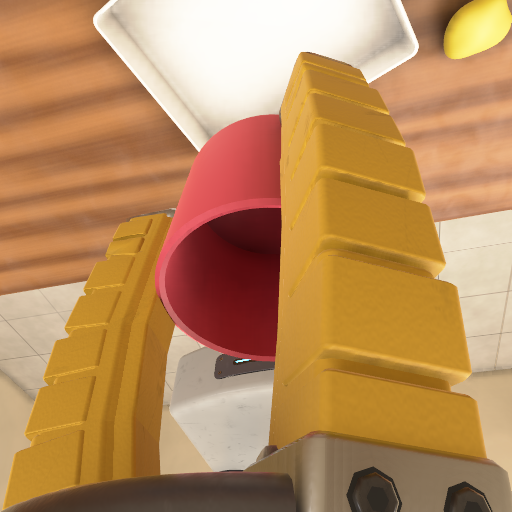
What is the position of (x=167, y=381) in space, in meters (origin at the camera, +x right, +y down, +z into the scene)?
(-0.444, 0.630, 2.216)

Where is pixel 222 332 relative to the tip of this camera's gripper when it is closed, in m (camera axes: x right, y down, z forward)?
(-0.015, 0.036, -0.006)

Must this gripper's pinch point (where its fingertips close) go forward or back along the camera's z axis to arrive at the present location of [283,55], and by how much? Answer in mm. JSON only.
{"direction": "forward", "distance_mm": 246}

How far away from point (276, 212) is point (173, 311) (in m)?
0.052

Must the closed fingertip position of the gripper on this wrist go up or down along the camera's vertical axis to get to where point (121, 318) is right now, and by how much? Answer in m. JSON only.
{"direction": "down", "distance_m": 0.029}

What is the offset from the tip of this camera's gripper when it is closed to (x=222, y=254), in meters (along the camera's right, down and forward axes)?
(-0.017, 0.013, 0.015)

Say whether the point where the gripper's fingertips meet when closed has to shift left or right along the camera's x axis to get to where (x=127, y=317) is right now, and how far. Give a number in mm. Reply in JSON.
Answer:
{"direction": "left", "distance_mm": 37}

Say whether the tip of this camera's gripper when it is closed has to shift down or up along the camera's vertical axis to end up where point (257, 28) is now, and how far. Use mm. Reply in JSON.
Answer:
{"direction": "up", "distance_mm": 179}

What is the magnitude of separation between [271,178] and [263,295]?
0.191 ft

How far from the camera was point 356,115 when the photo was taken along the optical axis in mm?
78

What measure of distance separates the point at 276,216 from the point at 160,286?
0.055 m

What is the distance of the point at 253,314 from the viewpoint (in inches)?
5.66

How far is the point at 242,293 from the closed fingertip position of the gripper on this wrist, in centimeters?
2.9

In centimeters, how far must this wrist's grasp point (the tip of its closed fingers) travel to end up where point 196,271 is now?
3.0

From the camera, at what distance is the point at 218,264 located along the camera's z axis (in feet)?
0.495

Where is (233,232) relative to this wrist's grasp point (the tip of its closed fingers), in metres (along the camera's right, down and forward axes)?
(-0.013, 0.005, 0.017)

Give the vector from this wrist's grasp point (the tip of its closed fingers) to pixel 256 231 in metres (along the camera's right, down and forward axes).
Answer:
(-0.005, 0.004, 0.017)

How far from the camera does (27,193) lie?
497 millimetres

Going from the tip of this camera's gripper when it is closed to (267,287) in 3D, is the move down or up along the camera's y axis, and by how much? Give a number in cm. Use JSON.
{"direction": "down", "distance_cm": 2.4}

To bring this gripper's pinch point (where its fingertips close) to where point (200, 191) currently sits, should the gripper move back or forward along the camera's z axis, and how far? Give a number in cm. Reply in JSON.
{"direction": "back", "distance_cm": 3.3}
